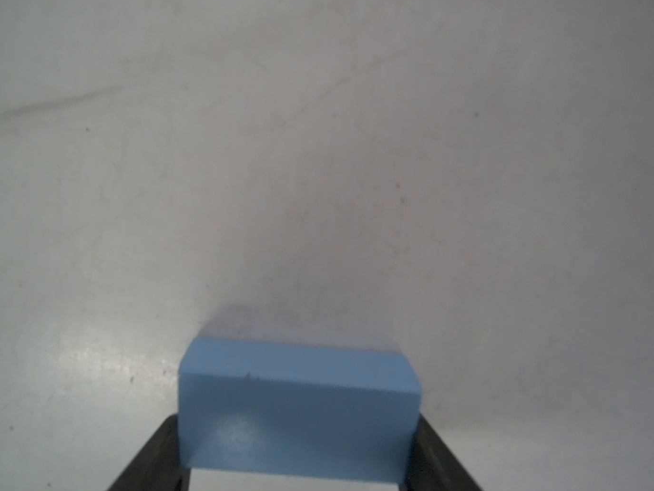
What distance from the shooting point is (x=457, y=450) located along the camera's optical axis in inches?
4.06

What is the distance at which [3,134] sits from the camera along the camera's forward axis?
0.231 ft

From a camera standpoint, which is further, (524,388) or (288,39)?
(524,388)

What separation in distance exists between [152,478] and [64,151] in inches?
2.95

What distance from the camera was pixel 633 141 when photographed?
85mm

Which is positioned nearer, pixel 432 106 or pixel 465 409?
pixel 432 106

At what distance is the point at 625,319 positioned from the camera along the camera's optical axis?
3.81 inches

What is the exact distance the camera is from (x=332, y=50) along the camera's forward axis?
2.91 inches

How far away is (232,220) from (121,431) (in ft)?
0.23

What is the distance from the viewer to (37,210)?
7.5 centimetres

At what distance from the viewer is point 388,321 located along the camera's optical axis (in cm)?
9.1

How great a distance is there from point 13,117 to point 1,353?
0.201 ft

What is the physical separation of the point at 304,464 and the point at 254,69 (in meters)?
0.09

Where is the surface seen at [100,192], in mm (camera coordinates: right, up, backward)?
(-57, 12, -76)

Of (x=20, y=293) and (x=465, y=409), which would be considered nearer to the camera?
(x=20, y=293)

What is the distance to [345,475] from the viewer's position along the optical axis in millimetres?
84

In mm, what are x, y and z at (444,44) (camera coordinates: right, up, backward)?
(26, 42, -76)

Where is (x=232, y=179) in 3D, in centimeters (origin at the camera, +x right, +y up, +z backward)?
(-2.4, 1.5, -7.8)

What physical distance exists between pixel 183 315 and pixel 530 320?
0.10 meters

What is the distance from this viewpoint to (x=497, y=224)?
0.09 m

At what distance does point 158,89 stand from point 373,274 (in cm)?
6.8
